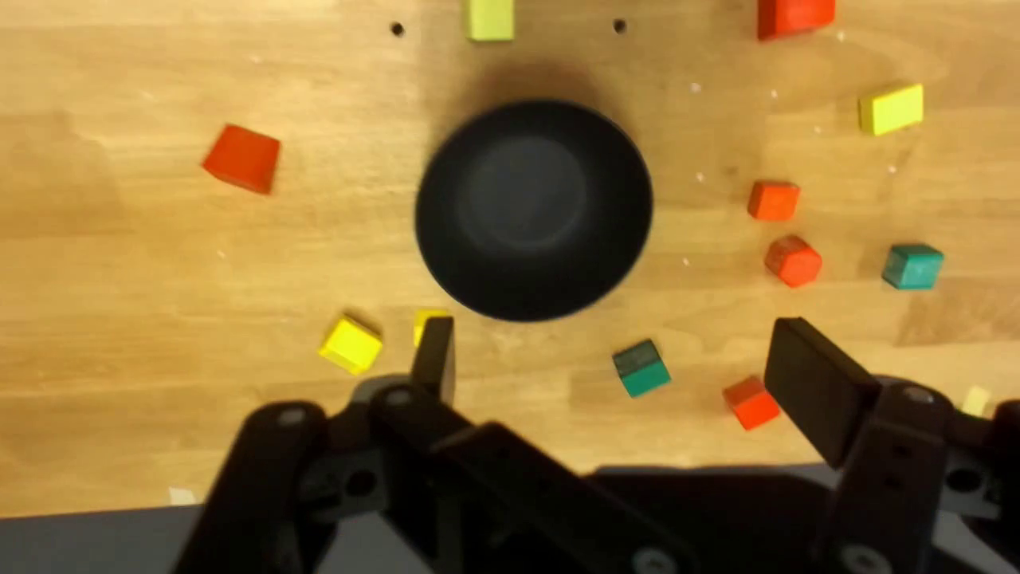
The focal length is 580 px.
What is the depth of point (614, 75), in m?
0.436
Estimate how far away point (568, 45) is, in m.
0.425
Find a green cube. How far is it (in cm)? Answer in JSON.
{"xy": [912, 264], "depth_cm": 49.6}
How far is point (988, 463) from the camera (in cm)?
11.2
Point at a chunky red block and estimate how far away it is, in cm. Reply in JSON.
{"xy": [791, 260], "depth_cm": 48.2}
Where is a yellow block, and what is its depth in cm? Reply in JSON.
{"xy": [894, 108], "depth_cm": 43.9}
